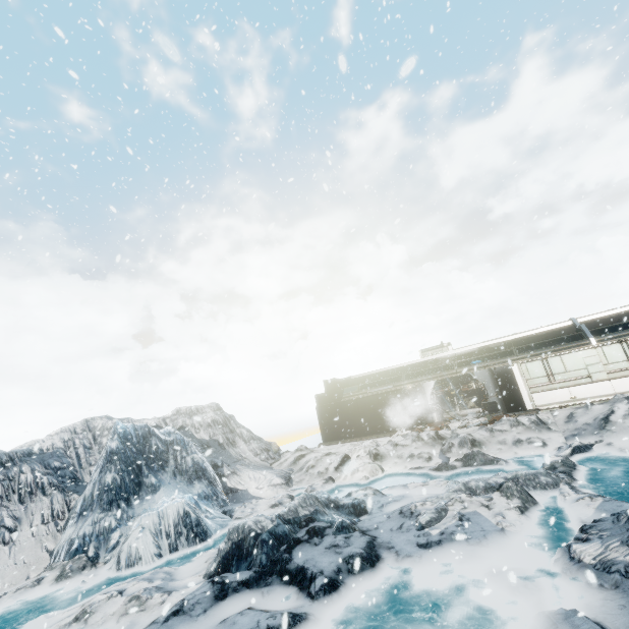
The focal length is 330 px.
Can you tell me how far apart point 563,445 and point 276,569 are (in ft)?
42.4

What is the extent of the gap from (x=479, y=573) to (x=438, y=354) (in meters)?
19.0

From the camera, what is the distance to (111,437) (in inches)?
697

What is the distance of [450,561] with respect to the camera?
7129mm

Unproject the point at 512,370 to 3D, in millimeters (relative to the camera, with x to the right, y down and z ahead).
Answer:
(11813, 3471, 19256)

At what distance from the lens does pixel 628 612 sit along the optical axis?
4616 mm

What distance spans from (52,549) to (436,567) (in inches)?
589

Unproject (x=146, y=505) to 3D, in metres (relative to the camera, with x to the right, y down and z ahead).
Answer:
(-7.42, 8.51, 14.39)

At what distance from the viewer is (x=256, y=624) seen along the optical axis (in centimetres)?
602

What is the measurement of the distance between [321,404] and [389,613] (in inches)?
772

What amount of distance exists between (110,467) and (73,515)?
2.17 metres

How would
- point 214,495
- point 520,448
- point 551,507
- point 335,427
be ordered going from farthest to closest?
point 335,427, point 214,495, point 520,448, point 551,507

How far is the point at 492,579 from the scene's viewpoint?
20.3 ft

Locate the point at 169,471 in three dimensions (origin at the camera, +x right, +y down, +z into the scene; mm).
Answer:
(-7505, 8247, 16899)

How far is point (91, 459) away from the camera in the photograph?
1820 cm

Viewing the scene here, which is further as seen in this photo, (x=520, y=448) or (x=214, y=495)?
(x=214, y=495)

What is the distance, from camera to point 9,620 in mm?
9234

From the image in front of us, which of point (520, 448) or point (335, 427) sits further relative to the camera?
point (335, 427)

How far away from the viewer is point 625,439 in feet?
40.6

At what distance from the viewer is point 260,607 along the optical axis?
22.5 feet

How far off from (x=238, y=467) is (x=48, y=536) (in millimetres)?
8769

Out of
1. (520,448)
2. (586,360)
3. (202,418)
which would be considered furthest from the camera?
(202,418)

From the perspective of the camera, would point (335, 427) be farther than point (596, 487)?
Yes
